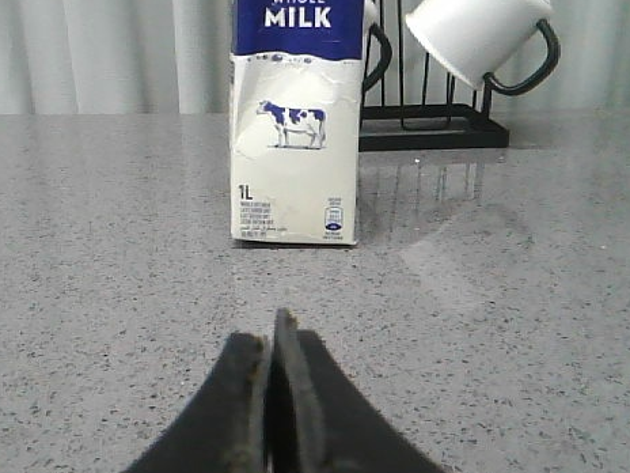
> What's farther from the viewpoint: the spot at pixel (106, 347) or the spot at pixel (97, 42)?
the spot at pixel (97, 42)
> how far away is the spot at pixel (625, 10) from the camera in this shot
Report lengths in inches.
29.9 inches
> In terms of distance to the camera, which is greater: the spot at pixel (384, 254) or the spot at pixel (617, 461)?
the spot at pixel (384, 254)
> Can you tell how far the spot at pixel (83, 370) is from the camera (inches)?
11.1 inches
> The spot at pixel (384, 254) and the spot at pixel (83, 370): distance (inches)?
7.4 inches
